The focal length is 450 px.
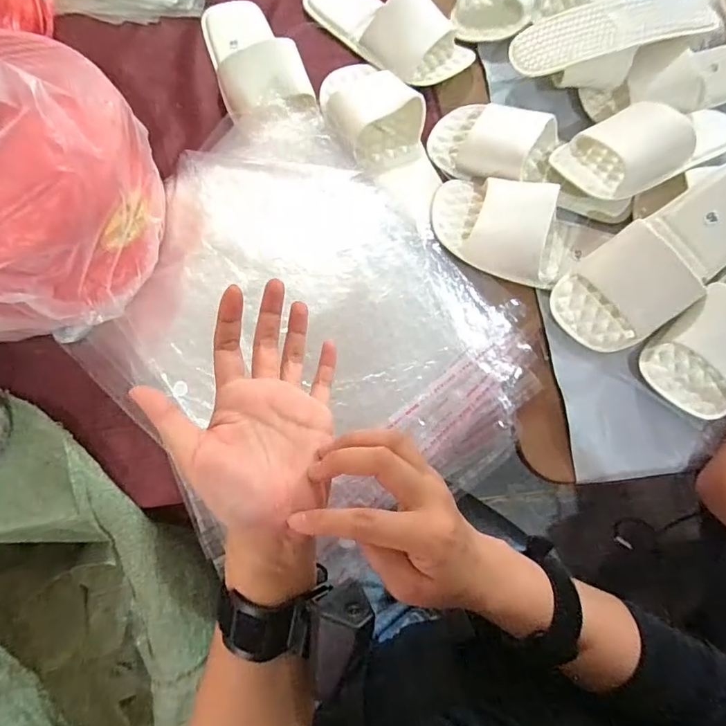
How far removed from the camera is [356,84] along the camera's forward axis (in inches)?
20.14

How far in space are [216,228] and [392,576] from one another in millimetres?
373

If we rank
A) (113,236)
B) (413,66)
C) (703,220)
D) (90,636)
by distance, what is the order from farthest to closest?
1. (90,636)
2. (413,66)
3. (703,220)
4. (113,236)

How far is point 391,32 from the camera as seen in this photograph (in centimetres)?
52.2

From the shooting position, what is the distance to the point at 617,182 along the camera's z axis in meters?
0.472

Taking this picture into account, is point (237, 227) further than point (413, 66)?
No

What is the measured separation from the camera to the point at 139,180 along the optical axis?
411 millimetres

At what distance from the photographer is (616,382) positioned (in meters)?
0.466

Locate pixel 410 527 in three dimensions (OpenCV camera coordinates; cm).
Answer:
(2.6, 9.0, 25.0)

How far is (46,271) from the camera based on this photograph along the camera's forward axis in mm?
369

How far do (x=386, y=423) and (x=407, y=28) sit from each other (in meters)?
0.453

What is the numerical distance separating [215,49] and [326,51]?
0.438ft

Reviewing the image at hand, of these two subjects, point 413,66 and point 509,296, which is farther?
point 413,66

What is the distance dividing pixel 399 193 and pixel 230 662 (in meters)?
0.443

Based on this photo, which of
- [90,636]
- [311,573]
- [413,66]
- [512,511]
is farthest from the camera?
[512,511]

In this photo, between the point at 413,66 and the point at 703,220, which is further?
the point at 413,66

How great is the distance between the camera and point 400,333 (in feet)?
1.467

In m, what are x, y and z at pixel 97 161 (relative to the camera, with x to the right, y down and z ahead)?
(-0.214, -0.163, 0.361)

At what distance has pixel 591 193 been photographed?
466 mm

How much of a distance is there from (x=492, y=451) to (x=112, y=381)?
0.373 metres

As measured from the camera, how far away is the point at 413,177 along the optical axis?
50.4cm

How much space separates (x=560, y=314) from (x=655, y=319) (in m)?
0.087

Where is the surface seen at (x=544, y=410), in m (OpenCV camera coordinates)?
(0.180, 0.047, 0.457)
